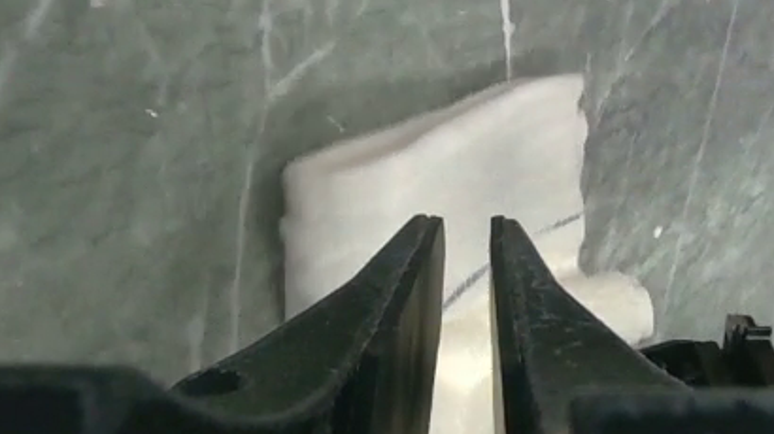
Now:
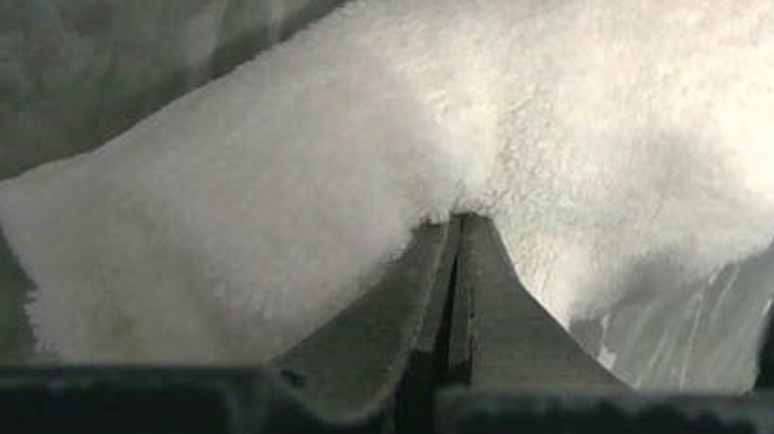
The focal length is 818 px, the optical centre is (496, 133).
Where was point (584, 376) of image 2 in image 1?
on the gripper
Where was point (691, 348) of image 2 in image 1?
out of view
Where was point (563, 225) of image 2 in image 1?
hidden
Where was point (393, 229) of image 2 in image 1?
moved
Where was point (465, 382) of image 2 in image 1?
on the gripper
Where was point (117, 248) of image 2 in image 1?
out of view
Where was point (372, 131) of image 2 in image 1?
hidden
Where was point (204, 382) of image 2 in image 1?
on the gripper
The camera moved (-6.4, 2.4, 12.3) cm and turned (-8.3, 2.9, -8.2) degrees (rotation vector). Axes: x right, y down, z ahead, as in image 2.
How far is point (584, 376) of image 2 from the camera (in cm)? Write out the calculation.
Match in image 1: it moves with the camera, so can't triangulate
Depth: about 7.8 cm
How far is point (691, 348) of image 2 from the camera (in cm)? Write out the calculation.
Match in image 1: out of view, so can't triangulate
Depth: about 37.0 cm
